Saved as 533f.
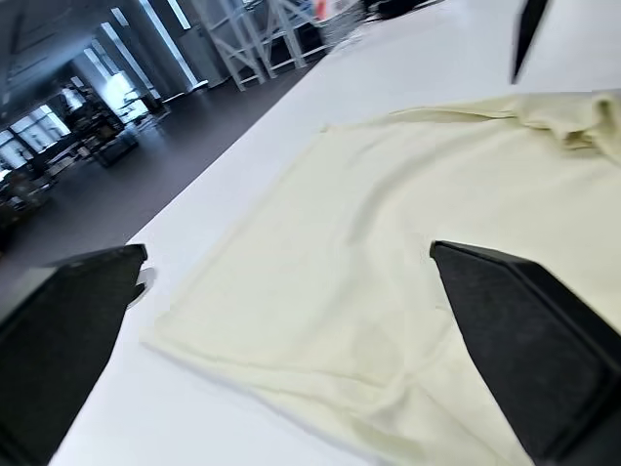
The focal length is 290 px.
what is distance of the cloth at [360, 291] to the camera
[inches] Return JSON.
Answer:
{"value_in": 8.4}
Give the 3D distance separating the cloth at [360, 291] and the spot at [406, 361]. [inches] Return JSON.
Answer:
{"value_in": 2.4}
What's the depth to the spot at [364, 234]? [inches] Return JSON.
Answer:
{"value_in": 10.2}
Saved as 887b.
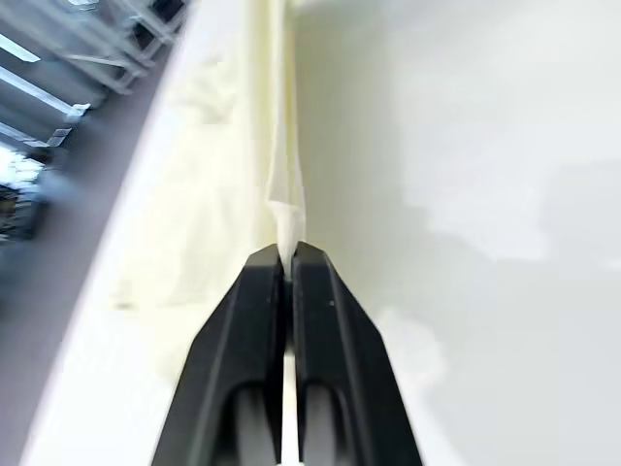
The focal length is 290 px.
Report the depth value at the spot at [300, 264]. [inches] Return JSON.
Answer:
{"value_in": 2.9}
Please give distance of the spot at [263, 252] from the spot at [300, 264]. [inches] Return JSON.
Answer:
{"value_in": 0.6}
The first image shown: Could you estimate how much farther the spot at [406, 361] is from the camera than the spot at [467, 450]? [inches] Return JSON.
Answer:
{"value_in": 1.6}
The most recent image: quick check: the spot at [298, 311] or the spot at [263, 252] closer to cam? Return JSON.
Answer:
{"value": "spot at [298, 311]"}
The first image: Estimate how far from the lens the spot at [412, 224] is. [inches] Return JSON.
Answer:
{"value_in": 9.4}
